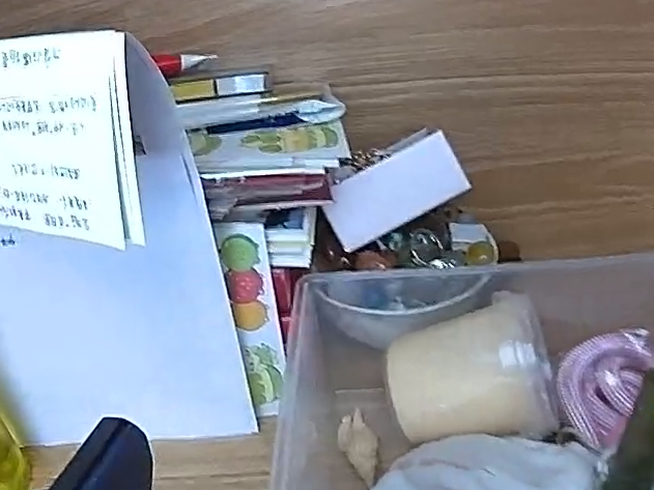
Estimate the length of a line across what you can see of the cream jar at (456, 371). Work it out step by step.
Real span ≈ 7.1 cm
Edges: (385, 380), (549, 360)
Span in the image = √((549 − 385)² + (380 − 360)²) = 165 px
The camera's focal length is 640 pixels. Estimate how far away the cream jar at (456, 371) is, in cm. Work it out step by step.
Depth = focal length × real span / span in the image = 640 × 7.1 / 165 = 27.5 cm
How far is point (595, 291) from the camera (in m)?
0.310
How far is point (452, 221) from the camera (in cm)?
36.4
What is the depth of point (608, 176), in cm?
41.9
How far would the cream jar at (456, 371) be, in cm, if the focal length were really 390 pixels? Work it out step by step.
Depth = focal length × real span / span in the image = 390 × 7.1 / 165 = 16.8 cm
